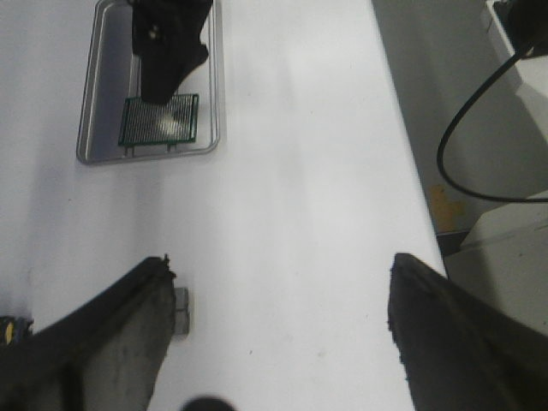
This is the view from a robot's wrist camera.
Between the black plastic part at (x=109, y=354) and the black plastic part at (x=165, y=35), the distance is 27 cm.
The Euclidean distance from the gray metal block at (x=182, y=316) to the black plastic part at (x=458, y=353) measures 30 cm.
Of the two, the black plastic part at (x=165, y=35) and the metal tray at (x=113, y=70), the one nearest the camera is the black plastic part.
